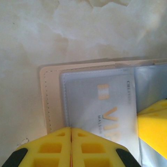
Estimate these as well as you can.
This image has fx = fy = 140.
What's the distance to the card holder at (45, 99) from the camera position (millimetres)?
about 92 millimetres

how far away is the point at (82, 148) from the camera in this shot
Give it in millimetres.
about 70 millimetres

How far from the camera would you say the point at (5, 135) is (millimetres)?
about 81 millimetres

